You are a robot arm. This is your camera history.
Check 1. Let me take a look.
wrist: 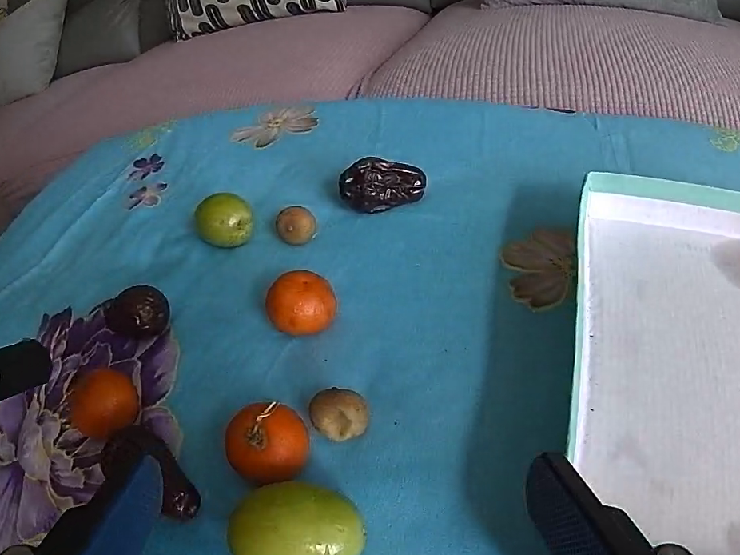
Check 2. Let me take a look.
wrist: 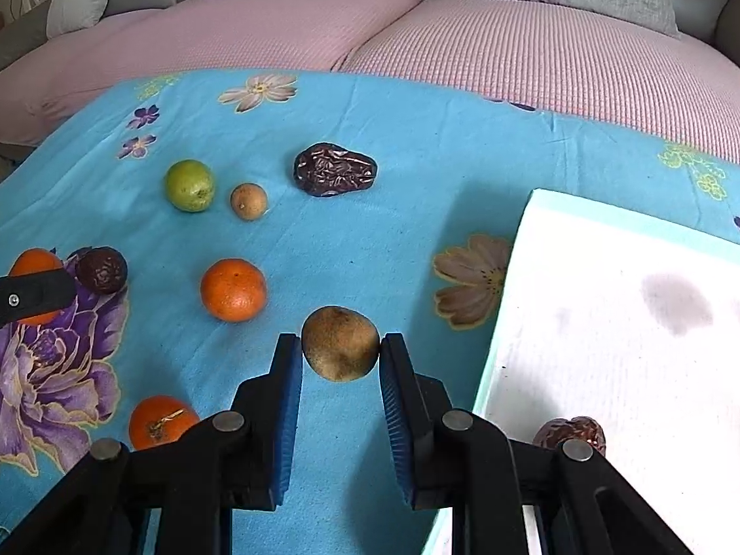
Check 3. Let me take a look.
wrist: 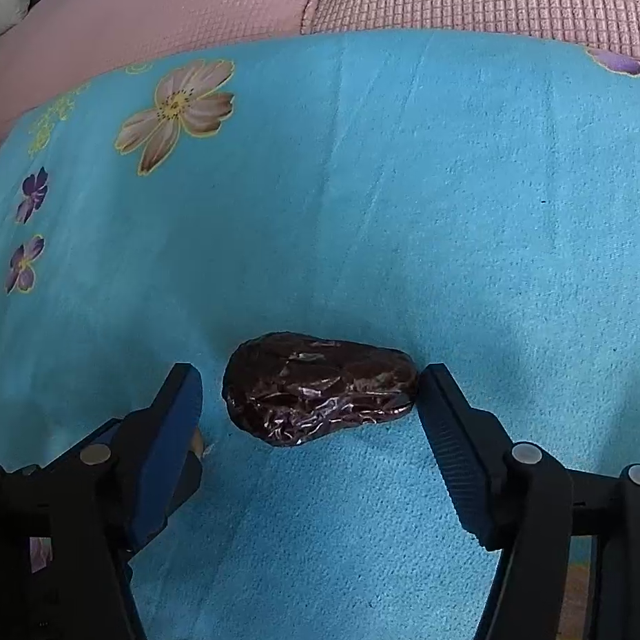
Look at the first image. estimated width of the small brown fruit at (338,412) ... 2.6 centimetres
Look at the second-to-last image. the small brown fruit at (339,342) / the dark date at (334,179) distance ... 16.1 centimetres
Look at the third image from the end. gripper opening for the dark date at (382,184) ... 3.5 centimetres
